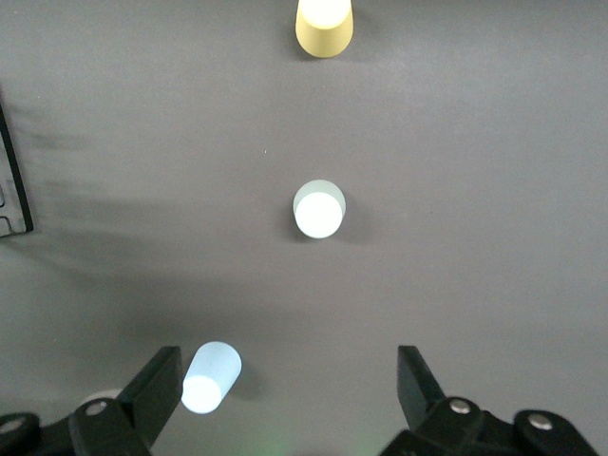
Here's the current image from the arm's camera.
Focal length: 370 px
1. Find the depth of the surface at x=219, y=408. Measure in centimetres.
58.8 centimetres
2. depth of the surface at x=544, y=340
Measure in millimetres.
548 millimetres
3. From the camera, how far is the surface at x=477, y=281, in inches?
21.1 inches
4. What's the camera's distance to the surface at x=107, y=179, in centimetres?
52.8 centimetres
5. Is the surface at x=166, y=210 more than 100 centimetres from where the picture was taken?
no
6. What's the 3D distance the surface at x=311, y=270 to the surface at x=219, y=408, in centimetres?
27.6 centimetres
